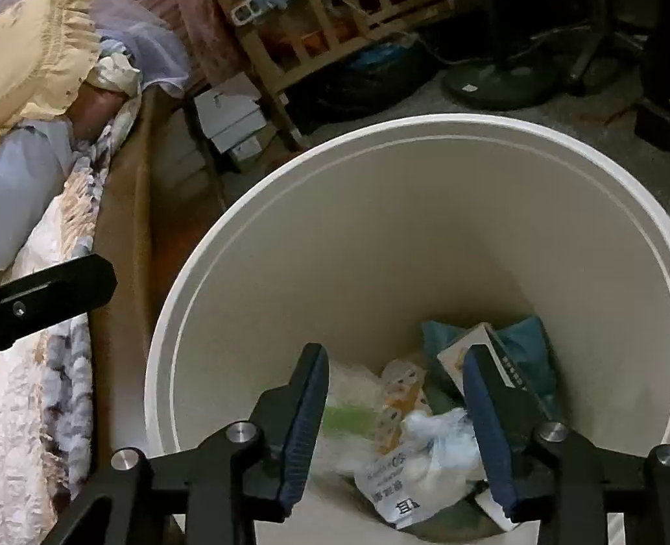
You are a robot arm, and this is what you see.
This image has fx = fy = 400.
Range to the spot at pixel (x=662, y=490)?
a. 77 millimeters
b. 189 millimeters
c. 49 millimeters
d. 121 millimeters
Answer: c.
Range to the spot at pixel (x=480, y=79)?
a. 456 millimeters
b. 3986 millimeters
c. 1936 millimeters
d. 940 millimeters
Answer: d.
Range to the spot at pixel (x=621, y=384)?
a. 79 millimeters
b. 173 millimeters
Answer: b.
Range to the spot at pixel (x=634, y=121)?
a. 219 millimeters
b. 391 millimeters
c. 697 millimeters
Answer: c.
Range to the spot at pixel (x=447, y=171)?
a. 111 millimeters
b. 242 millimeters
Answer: b.
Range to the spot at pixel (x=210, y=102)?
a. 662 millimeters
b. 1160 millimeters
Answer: b.
